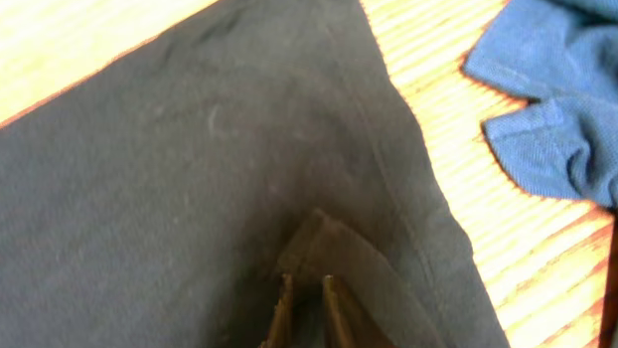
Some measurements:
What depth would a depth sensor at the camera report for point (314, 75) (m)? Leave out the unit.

0.141

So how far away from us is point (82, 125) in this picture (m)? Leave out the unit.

0.138

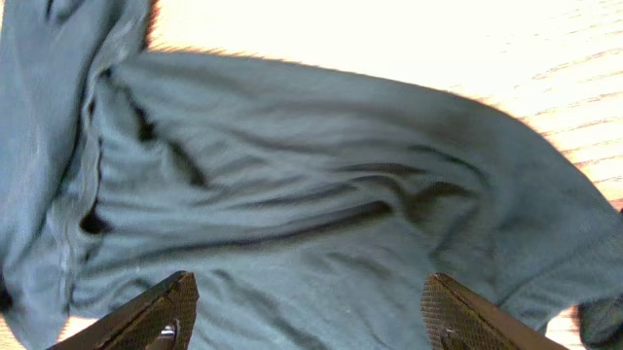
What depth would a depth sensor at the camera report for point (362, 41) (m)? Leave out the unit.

0.180

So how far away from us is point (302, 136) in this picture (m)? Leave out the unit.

0.203

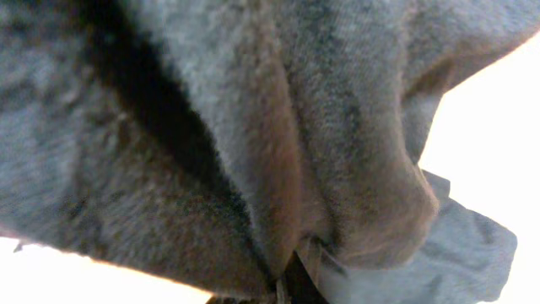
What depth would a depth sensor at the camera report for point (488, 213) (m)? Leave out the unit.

0.211

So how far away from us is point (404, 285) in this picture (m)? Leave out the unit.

0.217

